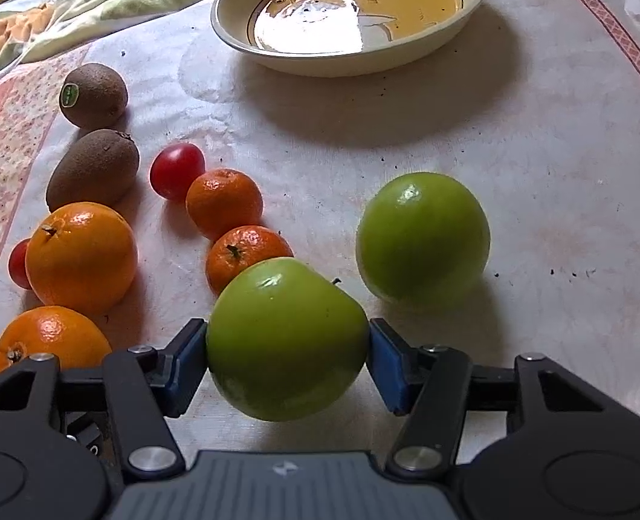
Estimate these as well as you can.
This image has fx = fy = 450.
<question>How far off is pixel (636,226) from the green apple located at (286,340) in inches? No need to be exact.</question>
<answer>7 inches</answer>
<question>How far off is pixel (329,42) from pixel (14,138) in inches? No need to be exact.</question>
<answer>12 inches</answer>
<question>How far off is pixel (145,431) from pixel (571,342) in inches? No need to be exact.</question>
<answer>7 inches</answer>
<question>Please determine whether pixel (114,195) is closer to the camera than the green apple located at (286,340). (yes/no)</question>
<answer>no</answer>
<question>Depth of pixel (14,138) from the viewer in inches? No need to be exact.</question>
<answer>13 inches</answer>
